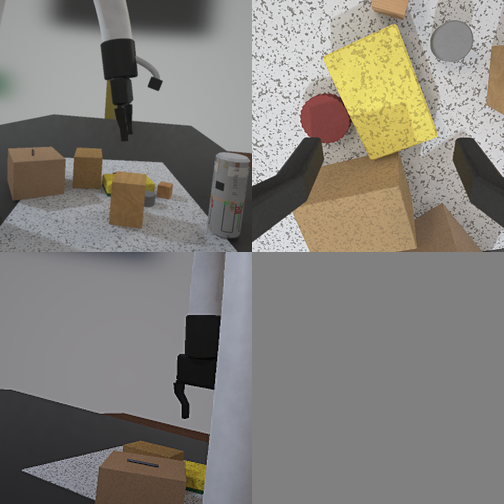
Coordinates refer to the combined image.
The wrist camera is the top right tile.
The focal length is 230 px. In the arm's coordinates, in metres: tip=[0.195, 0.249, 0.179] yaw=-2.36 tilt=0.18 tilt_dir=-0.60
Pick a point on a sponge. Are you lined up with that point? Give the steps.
Sponge: pixel (381, 93)
Going straight down, the gripper lands at: (391, 107)
Gap right in the picture ≈ -0.009 m
Gap up in the picture ≈ 0.013 m
Picture right, in the arm's axes = (cos(yaw), sin(yaw)) = (cos(-2.36), sin(-2.36)) = (-0.710, -0.704)
Picture up, in the arm's axes = (-sin(yaw), cos(yaw)) = (0.704, -0.710)
Move = gap right · picture right + gap up · picture up = -0.009 · (-0.710, -0.704) + 0.013 · (0.704, -0.710) = (0.016, -0.003) m
New position = tip + move = (0.195, 0.249) + (0.016, -0.003) = (0.211, 0.246) m
Distance to move = √(0.016² + (-0.003)²) = 0.016 m
Lined up (within 0.02 m)? 0.016 < 0.02, so yes
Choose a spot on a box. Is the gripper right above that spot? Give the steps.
Box: pixel (359, 207)
Going straight down, the gripper lands at: (391, 107)
Gap right in the picture ≈ -0.025 m
Gap up in the picture ≈ -0.074 m
Picture right, in the arm's axes = (cos(yaw), sin(yaw)) = (cos(-2.36), sin(-2.36)) = (-0.710, -0.704)
Picture up, in the arm's axes = (-sin(yaw), cos(yaw)) = (0.704, -0.710)
Move = gap right · picture right + gap up · picture up = -0.025 · (-0.710, -0.704) + (-0.074) · (0.704, -0.710) = (-0.034, 0.070) m
New position = tip + move = (0.195, 0.249) + (-0.034, 0.070) = (0.161, 0.319) m
Distance to move = √((-0.034)² + 0.070²) = 0.078 m
Lined up (within 0.02 m)? 0.078 ≥ 0.02, so no
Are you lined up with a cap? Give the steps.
Cap: pixel (325, 117)
Going straight down, the gripper lands at: (391, 107)
Gap right in the picture ≈ -0.066 m
Gap up in the picture ≈ -0.014 m
Picture right, in the arm's axes = (cos(yaw), sin(yaw)) = (cos(-2.36), sin(-2.36)) = (-0.710, -0.704)
Picture up, in the arm's axes = (-sin(yaw), cos(yaw)) = (0.704, -0.710)
Move = gap right · picture right + gap up · picture up = -0.066 · (-0.710, -0.704) + (-0.014) · (0.704, -0.710) = (0.037, 0.056) m
New position = tip + move = (0.195, 0.249) + (0.037, 0.056) = (0.232, 0.305) m
Distance to move = √(0.037² + 0.056²) = 0.067 m
Lined up (within 0.02 m)? 0.067 ≥ 0.02, so no
